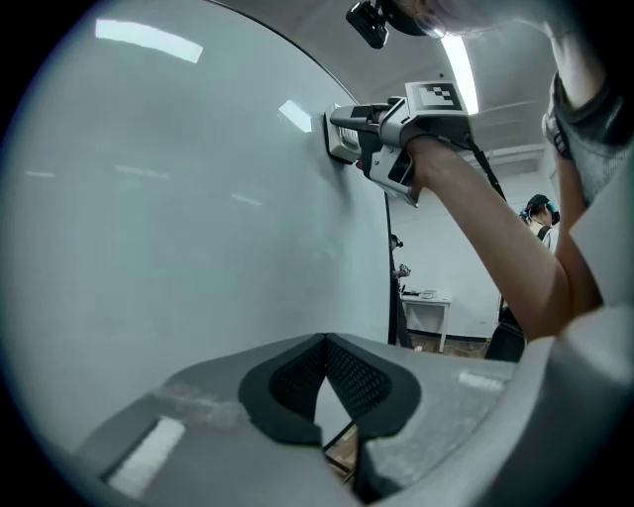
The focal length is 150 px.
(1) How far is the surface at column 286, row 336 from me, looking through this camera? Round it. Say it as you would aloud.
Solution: five inches
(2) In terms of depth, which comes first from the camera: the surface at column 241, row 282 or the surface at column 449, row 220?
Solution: the surface at column 241, row 282
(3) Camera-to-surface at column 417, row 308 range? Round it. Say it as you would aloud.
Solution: eighty-eight inches
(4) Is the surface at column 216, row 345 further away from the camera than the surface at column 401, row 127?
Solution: no
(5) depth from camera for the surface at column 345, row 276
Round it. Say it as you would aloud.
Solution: eight inches
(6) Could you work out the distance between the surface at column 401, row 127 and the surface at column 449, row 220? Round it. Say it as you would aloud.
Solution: one hundred four inches
